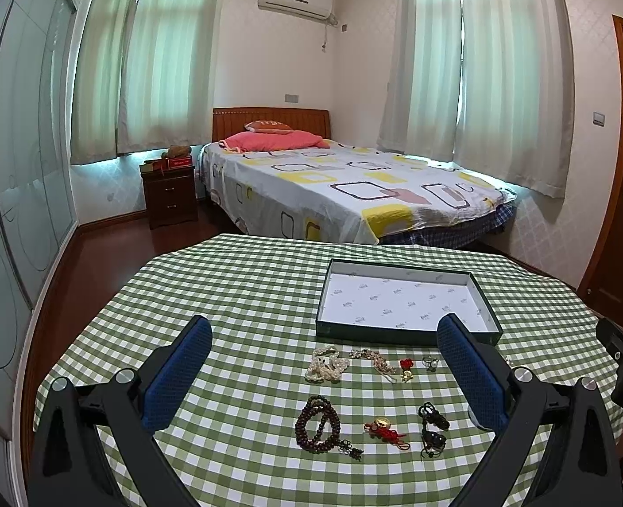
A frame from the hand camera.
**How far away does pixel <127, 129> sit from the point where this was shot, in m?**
1.73 m

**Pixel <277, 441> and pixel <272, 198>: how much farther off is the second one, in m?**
0.92 m

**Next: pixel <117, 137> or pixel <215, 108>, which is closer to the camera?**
Pixel <117, 137>

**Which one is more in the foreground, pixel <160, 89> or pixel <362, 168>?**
Pixel <362, 168>

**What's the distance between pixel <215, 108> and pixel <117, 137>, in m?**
0.98 m

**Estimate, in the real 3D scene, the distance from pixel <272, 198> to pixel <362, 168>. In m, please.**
0.59 m

